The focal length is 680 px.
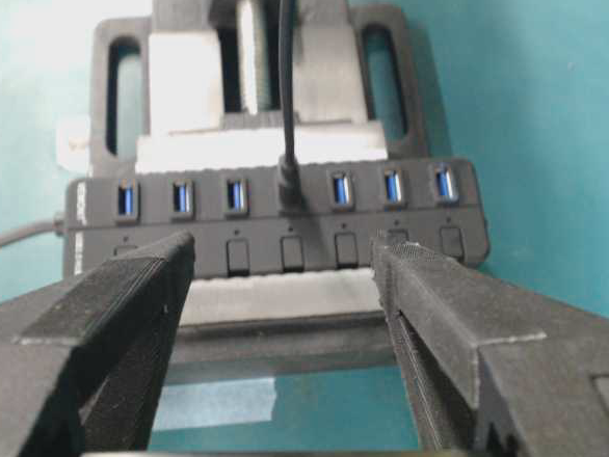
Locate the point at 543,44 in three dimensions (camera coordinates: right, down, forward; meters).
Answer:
(0.128, -0.099, 0.363)

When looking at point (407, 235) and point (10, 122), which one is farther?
point (10, 122)

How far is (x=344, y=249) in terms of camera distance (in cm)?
25.8

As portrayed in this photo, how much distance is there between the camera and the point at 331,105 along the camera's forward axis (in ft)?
1.018

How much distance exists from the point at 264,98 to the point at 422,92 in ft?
0.318

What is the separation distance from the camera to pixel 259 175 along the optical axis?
0.877 ft

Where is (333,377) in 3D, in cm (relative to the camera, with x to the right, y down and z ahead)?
(1.2, 6.5, 29.4)

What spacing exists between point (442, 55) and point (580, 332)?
0.953 ft

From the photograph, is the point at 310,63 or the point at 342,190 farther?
the point at 310,63

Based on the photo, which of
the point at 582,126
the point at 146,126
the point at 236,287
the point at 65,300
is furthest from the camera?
the point at 582,126

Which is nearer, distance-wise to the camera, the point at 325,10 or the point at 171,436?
the point at 171,436

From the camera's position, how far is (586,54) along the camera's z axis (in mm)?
362

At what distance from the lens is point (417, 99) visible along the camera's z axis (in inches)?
13.31

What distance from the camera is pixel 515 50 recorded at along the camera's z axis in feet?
1.185

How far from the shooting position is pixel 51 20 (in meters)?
0.353

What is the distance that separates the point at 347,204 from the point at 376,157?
26 mm

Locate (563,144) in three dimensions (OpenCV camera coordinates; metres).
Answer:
(0.131, -0.042, 0.342)

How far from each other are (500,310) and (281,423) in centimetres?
20.3

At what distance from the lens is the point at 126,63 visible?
34.8 centimetres

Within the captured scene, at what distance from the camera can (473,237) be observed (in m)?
0.262

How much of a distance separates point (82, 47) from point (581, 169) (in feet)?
0.855

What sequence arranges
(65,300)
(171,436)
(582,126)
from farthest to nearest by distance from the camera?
(582,126), (171,436), (65,300)

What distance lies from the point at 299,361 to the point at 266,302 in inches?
1.23
